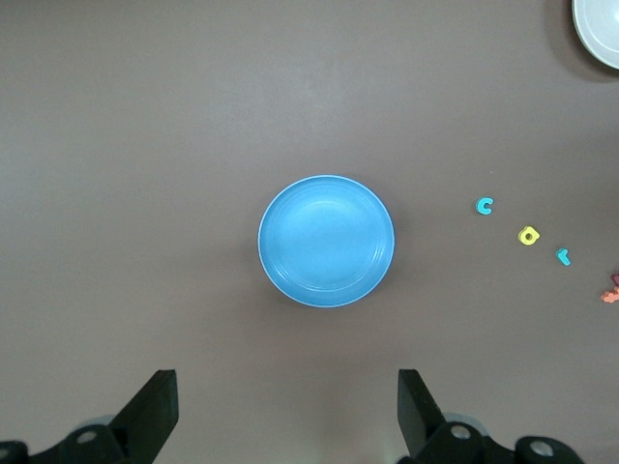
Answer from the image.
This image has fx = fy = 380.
Tell me how wide the blue plate at (325, 234) is.
19.6 centimetres

